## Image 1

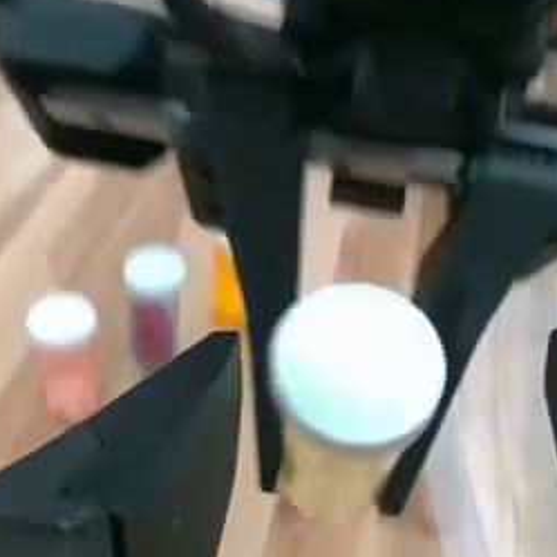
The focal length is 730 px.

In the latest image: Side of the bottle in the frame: left.
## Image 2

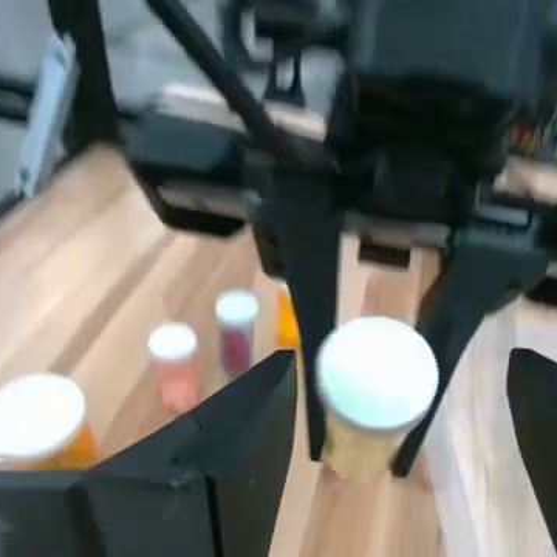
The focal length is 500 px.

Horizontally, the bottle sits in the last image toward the left.
